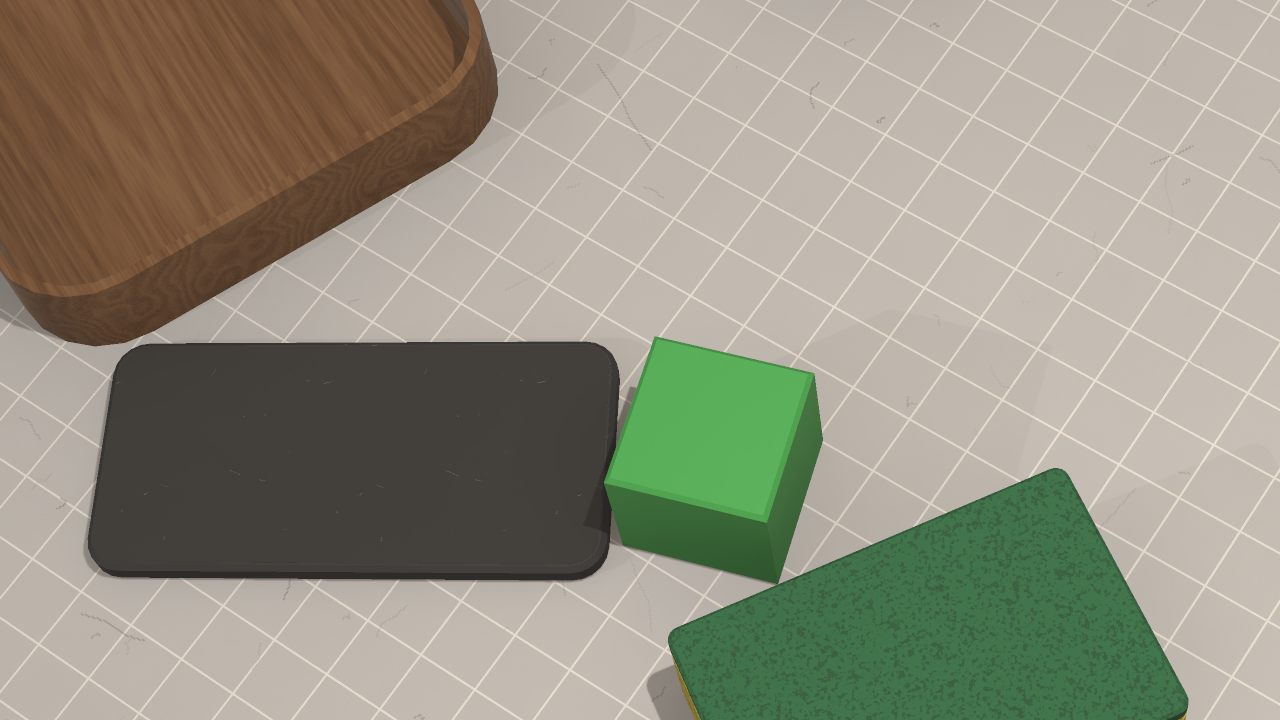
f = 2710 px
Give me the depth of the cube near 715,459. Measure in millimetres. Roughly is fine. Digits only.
701
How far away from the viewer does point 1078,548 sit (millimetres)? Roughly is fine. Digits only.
687
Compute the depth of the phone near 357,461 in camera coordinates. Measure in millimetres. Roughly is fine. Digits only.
754
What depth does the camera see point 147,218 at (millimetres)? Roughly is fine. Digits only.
804
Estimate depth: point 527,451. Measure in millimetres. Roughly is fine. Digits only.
749
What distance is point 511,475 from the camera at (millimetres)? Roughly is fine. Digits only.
746
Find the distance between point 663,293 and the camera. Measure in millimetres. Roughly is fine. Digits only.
776
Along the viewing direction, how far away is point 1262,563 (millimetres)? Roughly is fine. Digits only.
718
